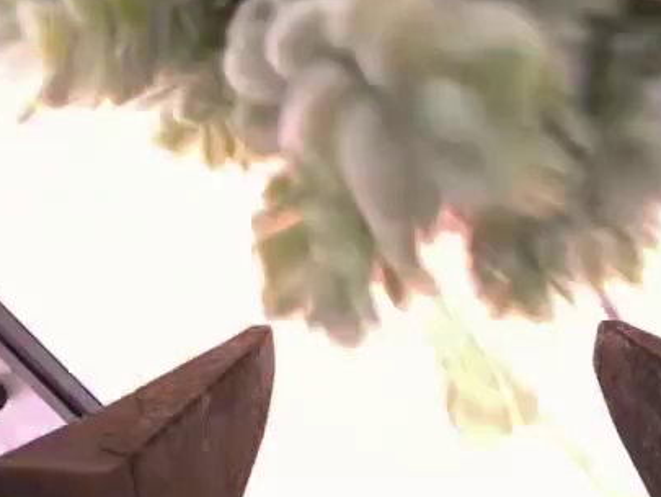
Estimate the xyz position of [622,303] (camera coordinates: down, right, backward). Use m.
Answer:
(0.018, 0.098, -0.167)

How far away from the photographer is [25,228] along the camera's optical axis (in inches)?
8.42

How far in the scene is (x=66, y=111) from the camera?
0.20 metres

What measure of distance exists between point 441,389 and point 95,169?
0.489 ft

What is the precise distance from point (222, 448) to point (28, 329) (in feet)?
0.59

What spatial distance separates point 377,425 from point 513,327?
65mm

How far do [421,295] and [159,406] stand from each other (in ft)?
0.41

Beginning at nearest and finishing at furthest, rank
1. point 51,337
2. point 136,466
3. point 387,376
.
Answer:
point 136,466 < point 387,376 < point 51,337

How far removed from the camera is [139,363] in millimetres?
223

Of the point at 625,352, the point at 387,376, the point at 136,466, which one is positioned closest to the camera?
the point at 136,466

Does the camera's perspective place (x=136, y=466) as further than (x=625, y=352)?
No

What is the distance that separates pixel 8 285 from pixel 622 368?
223 millimetres

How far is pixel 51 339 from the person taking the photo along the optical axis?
227mm

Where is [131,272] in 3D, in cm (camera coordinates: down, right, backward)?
(0.9, -7.5, -21.1)

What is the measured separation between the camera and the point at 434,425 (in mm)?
196

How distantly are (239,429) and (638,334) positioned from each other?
7.3 centimetres

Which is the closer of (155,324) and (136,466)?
(136,466)

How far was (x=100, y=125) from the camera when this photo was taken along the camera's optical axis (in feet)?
0.64

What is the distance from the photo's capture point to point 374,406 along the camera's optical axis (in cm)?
20.0

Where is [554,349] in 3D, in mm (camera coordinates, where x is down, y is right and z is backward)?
(35, 78, -177)

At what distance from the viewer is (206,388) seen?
0.08 metres

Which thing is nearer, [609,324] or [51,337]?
[609,324]

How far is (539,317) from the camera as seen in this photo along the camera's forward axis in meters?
0.18
